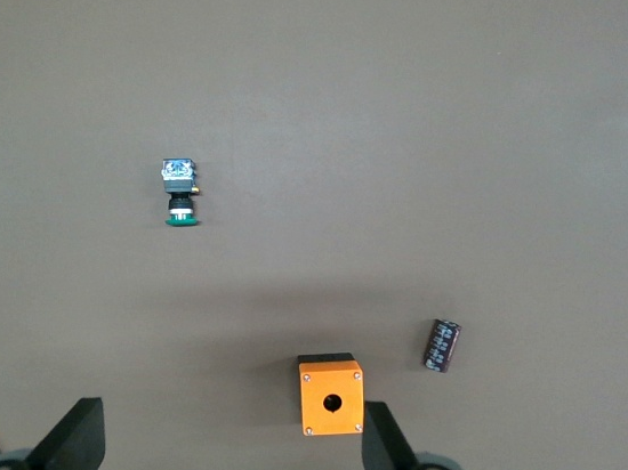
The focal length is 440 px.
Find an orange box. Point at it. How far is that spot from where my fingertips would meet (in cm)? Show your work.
Where the fingertips would meet: at (237, 412), depth: about 16.4 cm
Orange box: at (330, 378), depth: about 51.4 cm
Ahead = object depth - fingertip depth = 51.4 - 16.4 = 35.0 cm
Right of the fingertips: about 8.5 cm
Down from the fingertips: about 8.8 cm
Distance = sqrt(ahead^2 + right^2 + down^2) = sqrt(35.0^2 + 8.5^2 + 8.8^2) = 37.1 cm
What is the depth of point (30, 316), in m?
0.569
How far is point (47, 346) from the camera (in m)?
0.573
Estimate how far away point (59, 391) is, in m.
0.579
